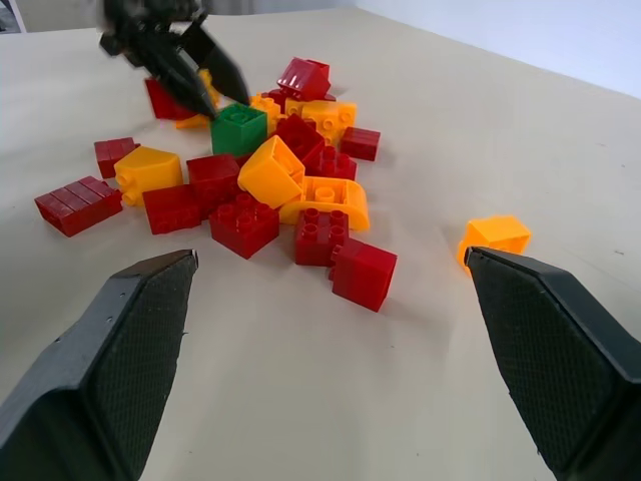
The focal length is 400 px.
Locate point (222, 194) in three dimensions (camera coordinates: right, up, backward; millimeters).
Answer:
(-61, 29, -264)

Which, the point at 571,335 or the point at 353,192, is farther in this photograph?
the point at 353,192

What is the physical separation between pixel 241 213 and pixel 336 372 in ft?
0.374

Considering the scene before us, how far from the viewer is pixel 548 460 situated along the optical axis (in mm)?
70

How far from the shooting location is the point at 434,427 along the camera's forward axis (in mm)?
168

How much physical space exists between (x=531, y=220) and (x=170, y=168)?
10.21 inches

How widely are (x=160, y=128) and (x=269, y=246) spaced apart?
0.202 meters

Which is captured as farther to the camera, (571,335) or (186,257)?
(186,257)

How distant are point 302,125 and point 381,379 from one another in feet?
0.642

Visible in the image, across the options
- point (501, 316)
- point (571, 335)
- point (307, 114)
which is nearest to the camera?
point (571, 335)

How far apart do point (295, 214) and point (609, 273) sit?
204 millimetres

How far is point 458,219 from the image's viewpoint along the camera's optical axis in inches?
11.25

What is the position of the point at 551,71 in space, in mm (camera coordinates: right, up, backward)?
(357, 251, -590)

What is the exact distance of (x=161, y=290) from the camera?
0.262 feet

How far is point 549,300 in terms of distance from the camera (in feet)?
0.229

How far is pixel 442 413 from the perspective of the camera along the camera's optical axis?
17.3 centimetres

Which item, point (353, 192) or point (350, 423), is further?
point (353, 192)

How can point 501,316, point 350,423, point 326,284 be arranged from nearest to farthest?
point 501,316
point 350,423
point 326,284

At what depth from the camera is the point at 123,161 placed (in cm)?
26.1

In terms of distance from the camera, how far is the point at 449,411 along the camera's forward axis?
0.572 feet

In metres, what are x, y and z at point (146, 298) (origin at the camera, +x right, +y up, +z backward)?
(-0.031, -0.011, -0.073)

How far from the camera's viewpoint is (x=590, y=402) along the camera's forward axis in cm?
6.1
